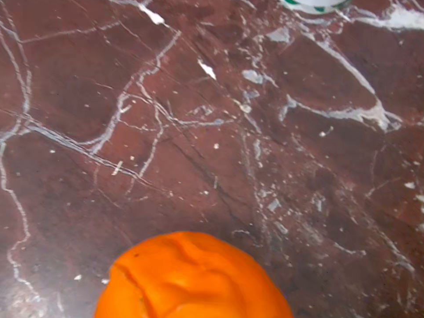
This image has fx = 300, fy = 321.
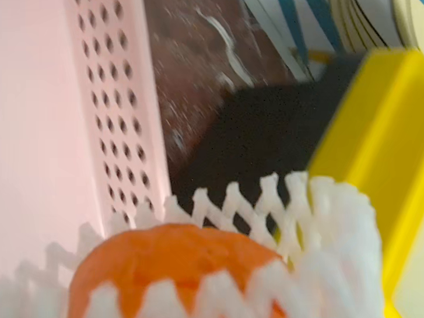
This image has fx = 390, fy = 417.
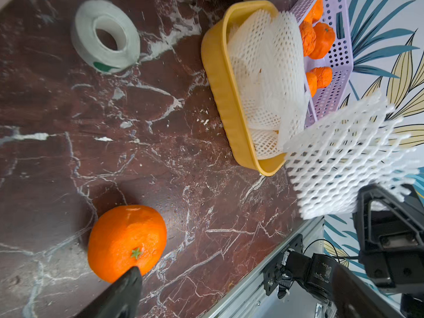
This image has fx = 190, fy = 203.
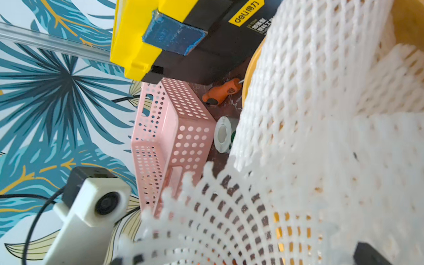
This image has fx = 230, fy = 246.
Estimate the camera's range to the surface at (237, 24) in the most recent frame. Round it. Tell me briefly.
26 cm or so.
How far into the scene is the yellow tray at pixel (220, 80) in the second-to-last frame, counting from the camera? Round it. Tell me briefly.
Close to 28 cm.
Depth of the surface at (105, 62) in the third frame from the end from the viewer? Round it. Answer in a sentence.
That's 22 cm.
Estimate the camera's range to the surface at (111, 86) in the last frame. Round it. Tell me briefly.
Close to 84 cm.
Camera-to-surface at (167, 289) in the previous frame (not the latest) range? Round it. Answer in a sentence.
Its depth is about 29 cm.
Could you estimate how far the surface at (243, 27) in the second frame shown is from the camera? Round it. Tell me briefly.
Maybe 36 cm.
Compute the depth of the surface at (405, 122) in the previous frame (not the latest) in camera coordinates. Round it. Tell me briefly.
Maybe 50 cm.
